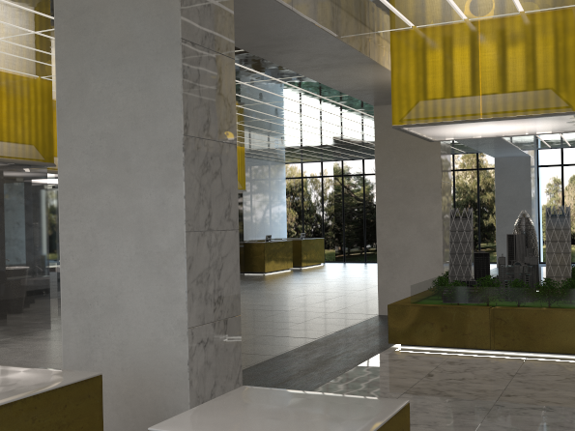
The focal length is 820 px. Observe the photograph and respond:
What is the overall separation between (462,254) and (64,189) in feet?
35.5

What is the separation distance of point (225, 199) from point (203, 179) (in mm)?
601

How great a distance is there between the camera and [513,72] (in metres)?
15.1

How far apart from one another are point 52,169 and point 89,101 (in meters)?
13.2

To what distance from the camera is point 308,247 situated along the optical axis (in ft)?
146

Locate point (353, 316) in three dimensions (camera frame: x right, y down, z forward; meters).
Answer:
(1.59, 2.57, 21.56)

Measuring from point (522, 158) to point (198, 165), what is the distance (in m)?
35.9

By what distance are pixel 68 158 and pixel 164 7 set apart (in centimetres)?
198

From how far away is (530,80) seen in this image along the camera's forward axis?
49.2 feet

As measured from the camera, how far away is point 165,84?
8.56m

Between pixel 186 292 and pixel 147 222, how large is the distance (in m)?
0.85

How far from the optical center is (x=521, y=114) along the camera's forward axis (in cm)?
1505

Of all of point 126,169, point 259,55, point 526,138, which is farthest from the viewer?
point 526,138

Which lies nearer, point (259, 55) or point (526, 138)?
point (259, 55)

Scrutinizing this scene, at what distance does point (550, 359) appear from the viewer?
1516 cm

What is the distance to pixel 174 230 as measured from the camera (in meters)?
8.53

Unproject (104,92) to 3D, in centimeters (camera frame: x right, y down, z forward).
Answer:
(-198, -135, 882)

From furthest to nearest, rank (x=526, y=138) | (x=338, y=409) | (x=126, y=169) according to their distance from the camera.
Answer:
(x=526, y=138), (x=126, y=169), (x=338, y=409)

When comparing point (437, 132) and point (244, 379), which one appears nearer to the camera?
point (244, 379)

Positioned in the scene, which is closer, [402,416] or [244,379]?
[402,416]

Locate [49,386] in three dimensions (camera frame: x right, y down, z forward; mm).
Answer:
(-1909, 1378, 6413)

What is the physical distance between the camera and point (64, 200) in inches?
355

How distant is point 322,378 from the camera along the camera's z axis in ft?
43.0
